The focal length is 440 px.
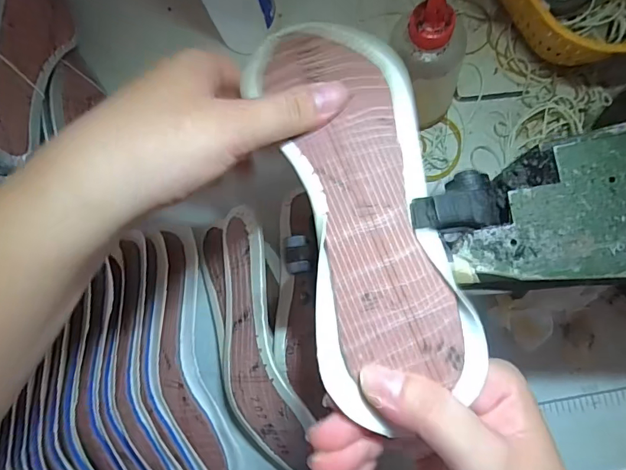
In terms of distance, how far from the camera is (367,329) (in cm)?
19.5

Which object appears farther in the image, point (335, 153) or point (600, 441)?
point (600, 441)

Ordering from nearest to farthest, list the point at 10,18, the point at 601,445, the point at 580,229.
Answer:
the point at 580,229, the point at 10,18, the point at 601,445

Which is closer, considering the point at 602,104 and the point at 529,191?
the point at 529,191

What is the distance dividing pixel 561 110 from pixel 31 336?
0.41 metres

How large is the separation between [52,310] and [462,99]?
0.36m

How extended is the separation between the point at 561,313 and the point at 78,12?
0.51 metres

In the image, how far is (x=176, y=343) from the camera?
14.20 inches

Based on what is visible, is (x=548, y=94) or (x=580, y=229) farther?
(x=548, y=94)

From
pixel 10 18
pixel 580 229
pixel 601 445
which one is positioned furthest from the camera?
pixel 601 445

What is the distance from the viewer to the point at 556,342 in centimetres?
36.6

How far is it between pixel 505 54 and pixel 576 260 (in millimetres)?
267

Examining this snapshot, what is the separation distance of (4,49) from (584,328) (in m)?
0.49

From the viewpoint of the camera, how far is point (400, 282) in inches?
7.71

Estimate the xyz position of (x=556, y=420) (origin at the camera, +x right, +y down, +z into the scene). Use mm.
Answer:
(202, 154, 364)

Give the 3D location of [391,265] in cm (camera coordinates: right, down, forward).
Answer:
(3.5, 1.4, 19.8)

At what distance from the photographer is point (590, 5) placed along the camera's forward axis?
350 millimetres

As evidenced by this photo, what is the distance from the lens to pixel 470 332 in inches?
7.55

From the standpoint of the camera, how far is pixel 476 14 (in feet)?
1.31

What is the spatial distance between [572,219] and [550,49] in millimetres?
216

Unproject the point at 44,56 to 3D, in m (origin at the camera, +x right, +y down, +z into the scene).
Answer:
(-0.205, -0.136, 0.334)

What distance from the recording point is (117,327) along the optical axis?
354mm

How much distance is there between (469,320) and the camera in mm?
192
